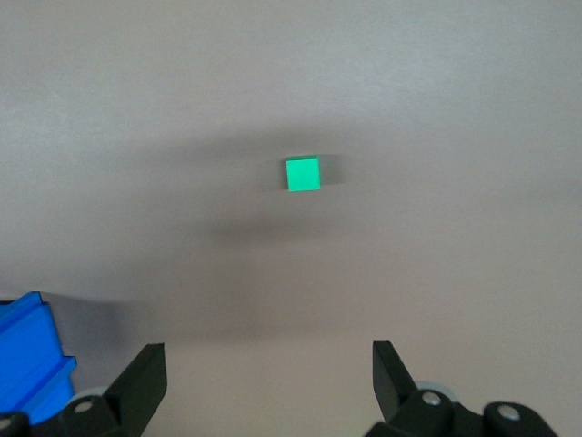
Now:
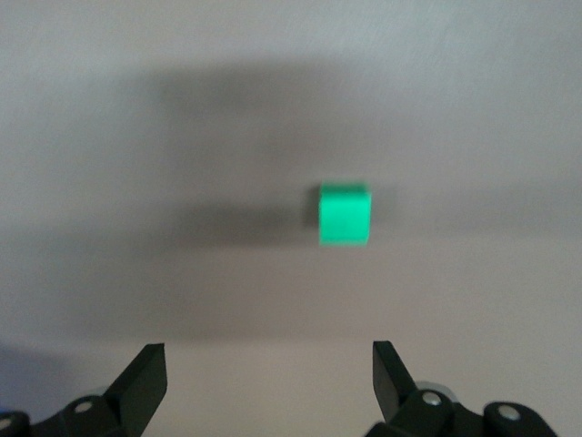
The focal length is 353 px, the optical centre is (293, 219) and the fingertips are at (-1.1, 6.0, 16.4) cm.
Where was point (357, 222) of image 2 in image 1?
[311, 172]
